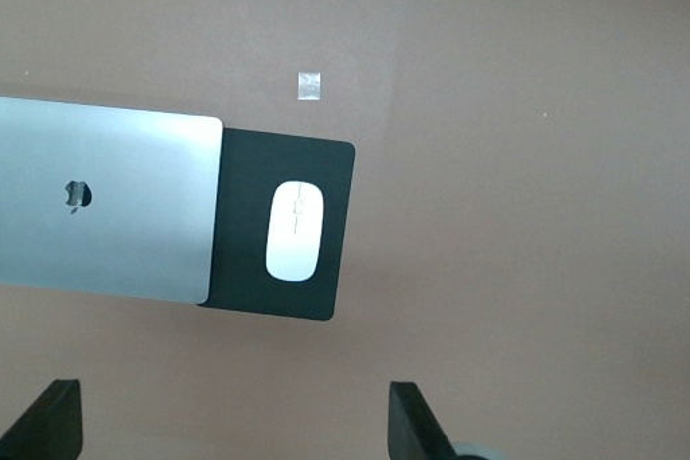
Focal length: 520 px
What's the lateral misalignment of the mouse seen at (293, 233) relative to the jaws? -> I'd say 38 millimetres right.
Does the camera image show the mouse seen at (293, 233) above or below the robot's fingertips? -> The mouse seen at (293, 233) appears above the robot's fingertips in the camera image.
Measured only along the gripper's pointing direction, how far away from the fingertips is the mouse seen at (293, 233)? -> The mouse seen at (293, 233): 429 millimetres.
